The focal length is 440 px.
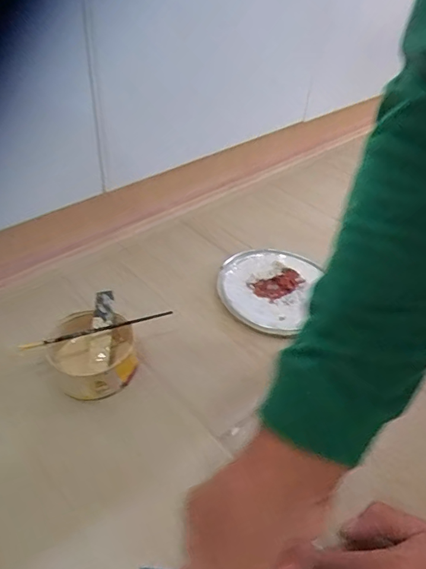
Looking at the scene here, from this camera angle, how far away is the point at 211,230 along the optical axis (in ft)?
2.19

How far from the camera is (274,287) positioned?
564 mm

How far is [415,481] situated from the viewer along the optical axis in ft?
1.30

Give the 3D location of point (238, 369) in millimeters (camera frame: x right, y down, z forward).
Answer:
(27, 88, 462)

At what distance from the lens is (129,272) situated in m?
0.58

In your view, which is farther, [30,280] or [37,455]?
[30,280]

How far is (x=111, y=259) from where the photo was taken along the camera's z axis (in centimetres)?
59.9

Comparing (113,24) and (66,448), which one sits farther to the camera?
(66,448)

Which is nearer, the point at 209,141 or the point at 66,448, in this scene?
the point at 66,448

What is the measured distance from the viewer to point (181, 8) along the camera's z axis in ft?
1.26

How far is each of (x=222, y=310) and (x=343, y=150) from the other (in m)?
0.47

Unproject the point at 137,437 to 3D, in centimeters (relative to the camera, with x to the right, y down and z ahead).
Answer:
(-7.0, 14.3, 41.4)

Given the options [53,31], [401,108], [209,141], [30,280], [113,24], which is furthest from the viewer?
[209,141]

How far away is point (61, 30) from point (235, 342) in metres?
0.33

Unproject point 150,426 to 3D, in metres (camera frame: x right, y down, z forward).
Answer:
(-0.059, 0.134, 0.420)

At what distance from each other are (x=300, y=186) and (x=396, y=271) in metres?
0.55

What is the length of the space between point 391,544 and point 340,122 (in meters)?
0.78

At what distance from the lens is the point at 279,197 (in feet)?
2.44

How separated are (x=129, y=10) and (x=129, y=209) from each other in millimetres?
323

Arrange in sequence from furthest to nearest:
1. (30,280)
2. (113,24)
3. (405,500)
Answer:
(30,280)
(405,500)
(113,24)

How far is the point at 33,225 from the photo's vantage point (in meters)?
0.52

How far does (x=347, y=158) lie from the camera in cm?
79.8

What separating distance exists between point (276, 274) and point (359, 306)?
0.34 meters
